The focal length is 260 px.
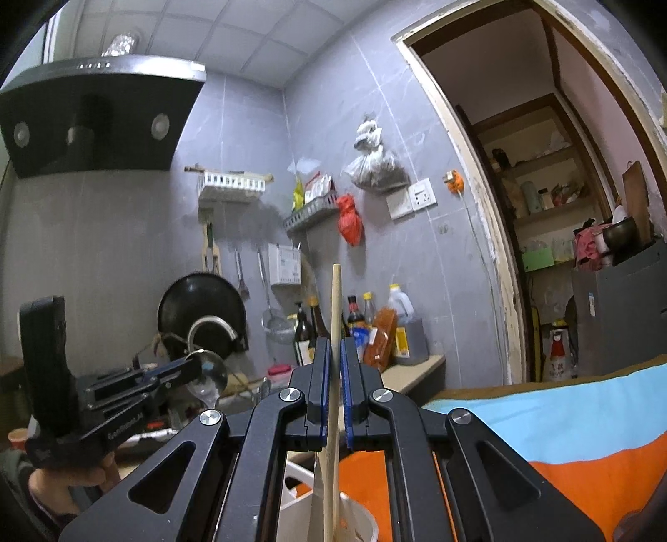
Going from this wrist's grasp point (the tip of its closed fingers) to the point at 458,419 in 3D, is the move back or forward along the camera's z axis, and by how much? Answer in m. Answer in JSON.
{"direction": "back", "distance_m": 0.066}

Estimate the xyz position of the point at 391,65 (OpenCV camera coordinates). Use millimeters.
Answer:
(243, -857, 744)

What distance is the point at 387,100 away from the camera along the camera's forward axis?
0.79 metres

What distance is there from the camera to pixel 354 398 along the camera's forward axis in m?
0.08

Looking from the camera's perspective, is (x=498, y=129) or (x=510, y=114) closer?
(x=510, y=114)

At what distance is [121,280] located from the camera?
0.62 metres

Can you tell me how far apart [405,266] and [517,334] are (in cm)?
42.2

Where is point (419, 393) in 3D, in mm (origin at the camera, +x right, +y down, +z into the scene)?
(305, 397, 787)

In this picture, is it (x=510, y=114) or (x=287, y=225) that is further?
(x=510, y=114)

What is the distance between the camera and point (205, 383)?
19.1 centimetres

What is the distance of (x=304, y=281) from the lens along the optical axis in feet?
3.53

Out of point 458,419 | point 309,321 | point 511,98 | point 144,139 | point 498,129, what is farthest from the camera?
point 498,129

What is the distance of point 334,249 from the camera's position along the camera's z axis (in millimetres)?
1049

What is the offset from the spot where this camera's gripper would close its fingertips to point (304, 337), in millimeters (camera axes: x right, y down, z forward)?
(-95, 175, 767)

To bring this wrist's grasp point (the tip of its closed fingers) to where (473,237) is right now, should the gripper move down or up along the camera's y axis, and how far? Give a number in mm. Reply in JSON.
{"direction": "up", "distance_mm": 154}

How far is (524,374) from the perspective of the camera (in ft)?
1.84

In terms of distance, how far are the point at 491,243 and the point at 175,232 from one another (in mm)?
1011

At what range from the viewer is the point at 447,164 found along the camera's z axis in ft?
2.22

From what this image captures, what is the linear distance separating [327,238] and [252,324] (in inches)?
18.42

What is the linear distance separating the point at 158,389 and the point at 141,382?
28 mm

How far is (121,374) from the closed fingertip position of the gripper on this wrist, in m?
0.20

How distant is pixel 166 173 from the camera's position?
0.77 meters

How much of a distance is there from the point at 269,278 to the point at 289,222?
0.872 ft

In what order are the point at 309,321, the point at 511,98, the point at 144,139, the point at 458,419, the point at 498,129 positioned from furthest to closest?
the point at 498,129 > the point at 511,98 > the point at 309,321 > the point at 144,139 > the point at 458,419

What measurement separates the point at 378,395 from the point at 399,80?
1058 mm

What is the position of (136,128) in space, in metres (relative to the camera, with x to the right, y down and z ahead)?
(-0.595, -0.456, 0.507)

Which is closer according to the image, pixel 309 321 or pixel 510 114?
pixel 309 321
